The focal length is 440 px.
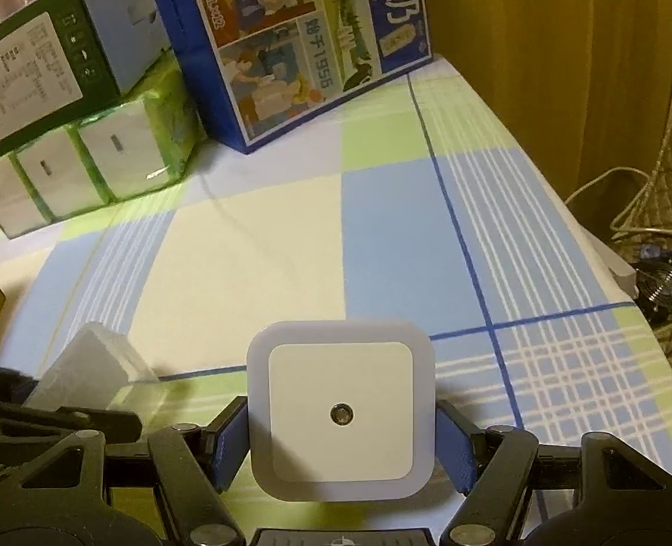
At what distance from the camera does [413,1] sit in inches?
17.45

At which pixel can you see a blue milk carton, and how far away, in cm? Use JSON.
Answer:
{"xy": [296, 11], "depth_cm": 36.7}

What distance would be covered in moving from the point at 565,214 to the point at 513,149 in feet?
0.30

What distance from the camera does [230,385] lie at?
0.756ft

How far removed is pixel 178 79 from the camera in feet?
1.32

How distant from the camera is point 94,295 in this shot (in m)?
0.31

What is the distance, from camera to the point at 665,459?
0.15 metres

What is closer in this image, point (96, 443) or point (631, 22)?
point (96, 443)

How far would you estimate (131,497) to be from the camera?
0.572 feet

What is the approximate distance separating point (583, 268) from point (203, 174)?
0.33m

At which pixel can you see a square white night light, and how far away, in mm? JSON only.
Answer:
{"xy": [342, 413], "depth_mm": 131}

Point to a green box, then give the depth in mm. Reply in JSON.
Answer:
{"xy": [30, 82], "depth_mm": 311}

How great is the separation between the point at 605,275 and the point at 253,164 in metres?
0.30

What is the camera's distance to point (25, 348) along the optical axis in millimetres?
287

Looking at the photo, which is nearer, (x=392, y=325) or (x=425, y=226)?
(x=392, y=325)

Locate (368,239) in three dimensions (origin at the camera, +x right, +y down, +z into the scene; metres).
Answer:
(0.022, -0.022, 0.291)

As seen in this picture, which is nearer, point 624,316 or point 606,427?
point 606,427

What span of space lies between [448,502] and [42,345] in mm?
302

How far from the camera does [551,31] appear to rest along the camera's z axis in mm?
525

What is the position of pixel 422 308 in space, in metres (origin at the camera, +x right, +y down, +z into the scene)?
(0.048, 0.019, 0.242)
